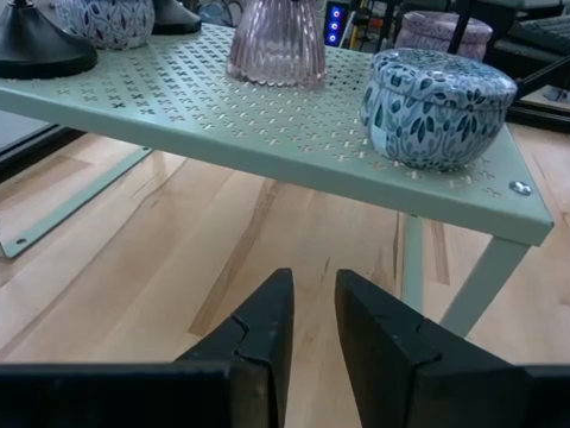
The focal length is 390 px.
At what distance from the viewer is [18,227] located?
0.283 m

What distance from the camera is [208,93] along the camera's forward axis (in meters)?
0.199

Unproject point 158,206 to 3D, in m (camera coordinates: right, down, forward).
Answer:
(-0.104, -0.006, 0.313)

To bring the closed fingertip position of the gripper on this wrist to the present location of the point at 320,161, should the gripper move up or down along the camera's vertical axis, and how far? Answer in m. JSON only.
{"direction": "up", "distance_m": 0.041}

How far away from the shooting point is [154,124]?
0.165 m

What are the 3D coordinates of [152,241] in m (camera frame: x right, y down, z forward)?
(-0.098, 0.021, 0.283)

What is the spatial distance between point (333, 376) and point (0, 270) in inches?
8.88

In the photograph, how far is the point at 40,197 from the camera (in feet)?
1.021

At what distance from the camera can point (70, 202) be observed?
1.004ft

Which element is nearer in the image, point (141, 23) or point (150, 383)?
point (150, 383)

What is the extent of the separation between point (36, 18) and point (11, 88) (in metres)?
0.048

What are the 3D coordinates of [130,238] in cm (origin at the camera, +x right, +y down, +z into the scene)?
(-11.6, 1.8, 28.4)

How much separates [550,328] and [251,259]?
20.6 centimetres

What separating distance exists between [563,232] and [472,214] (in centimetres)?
27.2

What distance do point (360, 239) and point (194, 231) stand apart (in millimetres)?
131

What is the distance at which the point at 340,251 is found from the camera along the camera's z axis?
293 mm

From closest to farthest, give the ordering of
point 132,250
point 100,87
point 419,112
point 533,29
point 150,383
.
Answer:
point 150,383 < point 419,112 < point 100,87 < point 132,250 < point 533,29

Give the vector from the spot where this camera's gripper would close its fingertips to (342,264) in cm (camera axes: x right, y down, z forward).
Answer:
(3.3, 1.7, 17.5)

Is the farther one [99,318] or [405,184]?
[99,318]

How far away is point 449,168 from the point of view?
15.1 cm

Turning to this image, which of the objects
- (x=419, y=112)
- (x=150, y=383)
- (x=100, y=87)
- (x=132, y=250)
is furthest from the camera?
(x=132, y=250)

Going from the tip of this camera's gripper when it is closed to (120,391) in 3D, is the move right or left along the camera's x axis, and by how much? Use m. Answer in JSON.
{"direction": "left", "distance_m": 0.024}

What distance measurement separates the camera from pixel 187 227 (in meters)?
0.299

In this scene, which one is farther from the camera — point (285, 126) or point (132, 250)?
point (132, 250)

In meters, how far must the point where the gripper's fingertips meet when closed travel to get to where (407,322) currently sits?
0.039

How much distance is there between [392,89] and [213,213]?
0.662 feet

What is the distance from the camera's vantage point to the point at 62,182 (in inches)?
12.98
